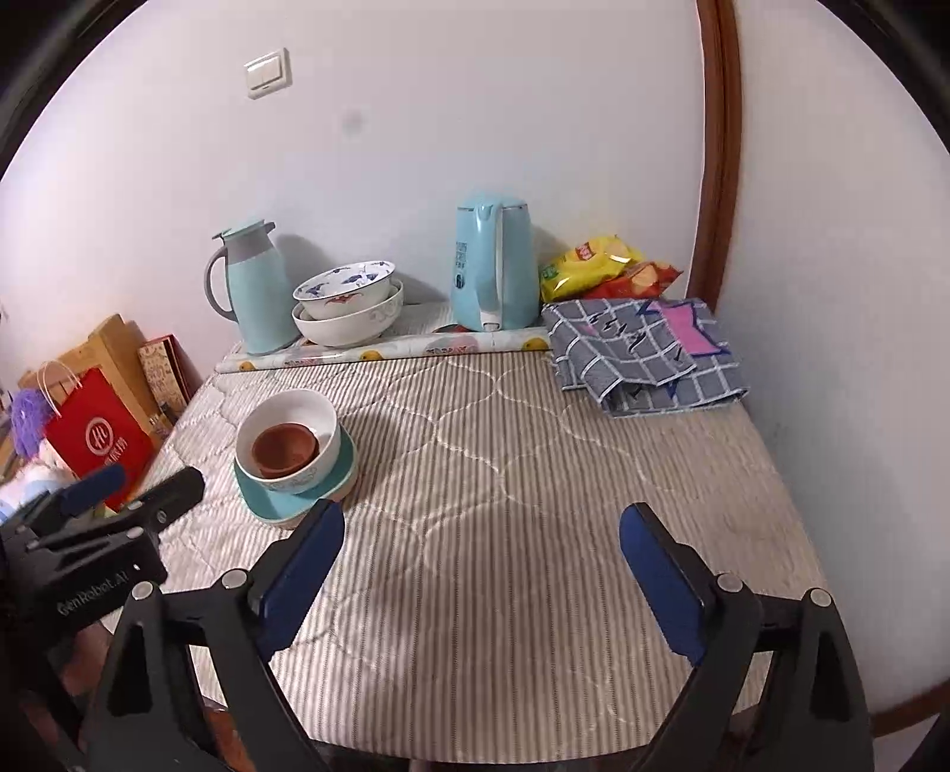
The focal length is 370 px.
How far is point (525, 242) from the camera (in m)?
0.506
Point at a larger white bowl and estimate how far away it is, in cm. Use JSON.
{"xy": [351, 327], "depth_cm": 51.5}
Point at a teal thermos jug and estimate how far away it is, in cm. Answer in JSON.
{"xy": [252, 288], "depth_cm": 51.8}
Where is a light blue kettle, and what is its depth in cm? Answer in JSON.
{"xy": [496, 260], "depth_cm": 44.9}
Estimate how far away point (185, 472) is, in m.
0.126
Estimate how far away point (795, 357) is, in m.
0.410
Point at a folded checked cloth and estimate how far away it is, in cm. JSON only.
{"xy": [647, 356], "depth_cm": 45.9}
